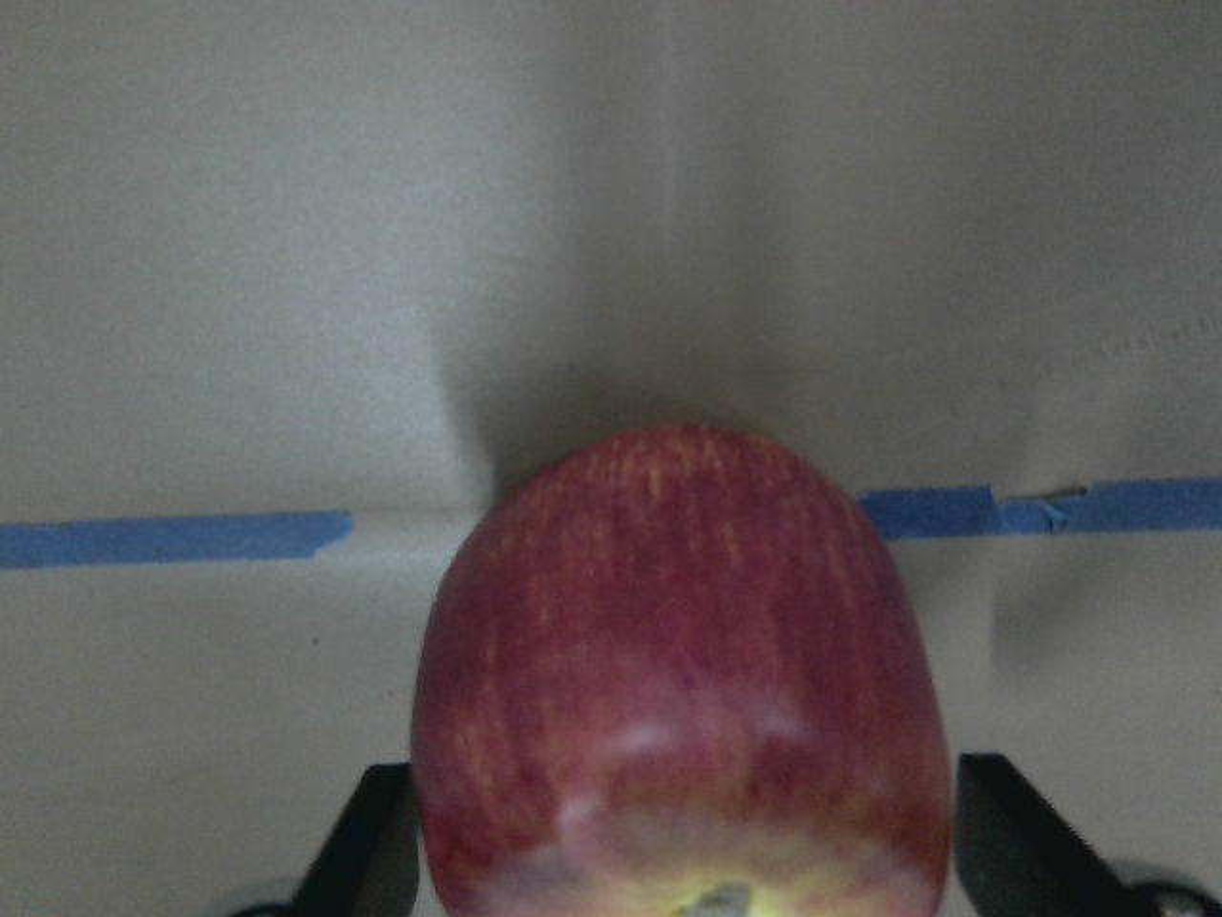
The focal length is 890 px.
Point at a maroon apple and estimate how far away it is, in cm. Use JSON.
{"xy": [676, 717], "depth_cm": 9.4}
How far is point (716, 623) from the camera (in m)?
0.098
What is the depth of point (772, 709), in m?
0.094
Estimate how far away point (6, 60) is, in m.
0.129
